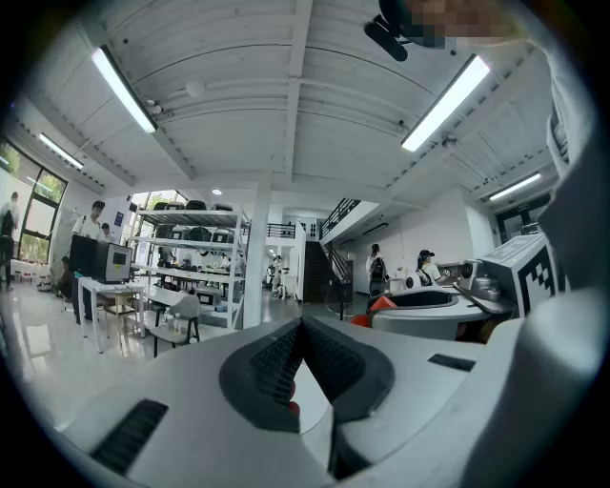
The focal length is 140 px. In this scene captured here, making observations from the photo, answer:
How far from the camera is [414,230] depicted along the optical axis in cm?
333.5

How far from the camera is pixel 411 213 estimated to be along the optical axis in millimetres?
3453

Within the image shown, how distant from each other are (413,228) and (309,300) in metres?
3.716

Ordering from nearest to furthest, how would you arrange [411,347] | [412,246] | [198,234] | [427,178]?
[411,347] → [198,234] → [427,178] → [412,246]

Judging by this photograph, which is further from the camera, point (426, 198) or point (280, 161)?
point (426, 198)

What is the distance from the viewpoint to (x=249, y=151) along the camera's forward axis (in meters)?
1.933

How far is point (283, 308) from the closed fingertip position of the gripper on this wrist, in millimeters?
3520

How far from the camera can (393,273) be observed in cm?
399.0

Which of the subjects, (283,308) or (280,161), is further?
(283,308)

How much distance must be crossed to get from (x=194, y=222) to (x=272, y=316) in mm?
2240

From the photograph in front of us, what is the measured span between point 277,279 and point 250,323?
303.7 cm

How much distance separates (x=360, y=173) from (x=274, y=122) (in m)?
1.701

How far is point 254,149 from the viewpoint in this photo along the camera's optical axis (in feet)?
6.242

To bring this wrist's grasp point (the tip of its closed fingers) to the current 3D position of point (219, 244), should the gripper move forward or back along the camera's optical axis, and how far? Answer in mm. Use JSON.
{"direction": "forward", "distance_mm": 1526}

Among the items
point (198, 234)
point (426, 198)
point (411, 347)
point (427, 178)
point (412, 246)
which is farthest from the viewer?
point (412, 246)

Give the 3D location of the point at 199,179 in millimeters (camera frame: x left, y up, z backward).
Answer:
(2055, 1246, -2305)

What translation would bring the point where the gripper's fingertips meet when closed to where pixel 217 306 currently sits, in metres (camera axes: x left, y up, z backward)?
(1.100, -0.741, -1.447)

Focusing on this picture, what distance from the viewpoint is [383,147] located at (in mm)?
1720

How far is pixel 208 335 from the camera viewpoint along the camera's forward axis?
1576 millimetres

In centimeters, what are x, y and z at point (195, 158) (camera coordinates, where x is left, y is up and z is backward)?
(191.0, 148.6, -194.2)

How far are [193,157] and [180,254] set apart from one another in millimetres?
6383

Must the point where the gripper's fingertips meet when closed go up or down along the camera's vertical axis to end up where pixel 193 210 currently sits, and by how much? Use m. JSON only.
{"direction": "up", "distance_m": 0.512}

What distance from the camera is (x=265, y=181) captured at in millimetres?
2381

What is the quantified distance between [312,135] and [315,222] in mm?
4530

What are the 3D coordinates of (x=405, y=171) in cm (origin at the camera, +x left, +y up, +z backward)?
(-182.5, 131.2, -213.1)

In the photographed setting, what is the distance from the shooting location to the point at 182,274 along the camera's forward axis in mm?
1509

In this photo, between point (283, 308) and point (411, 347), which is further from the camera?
point (283, 308)
